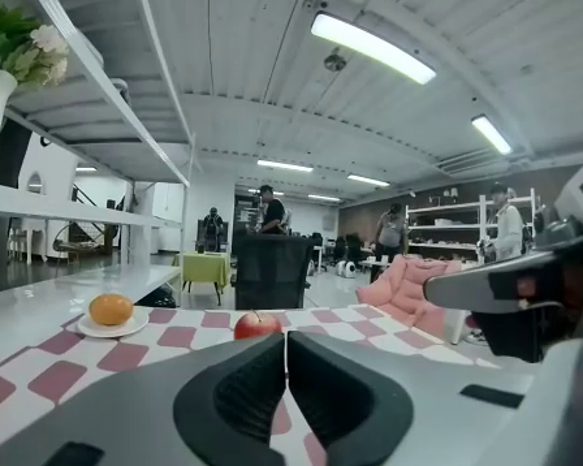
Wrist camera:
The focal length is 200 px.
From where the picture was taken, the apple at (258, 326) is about 0.9 feet away.
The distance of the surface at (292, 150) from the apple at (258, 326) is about 13.8 feet.
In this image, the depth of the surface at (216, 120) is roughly 9.6 feet.
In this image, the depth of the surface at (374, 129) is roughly 9.8 feet.
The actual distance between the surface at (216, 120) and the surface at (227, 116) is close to 0.8 feet.
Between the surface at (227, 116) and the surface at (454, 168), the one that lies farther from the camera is the surface at (454, 168).
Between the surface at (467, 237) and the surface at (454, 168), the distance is 5.0 feet.
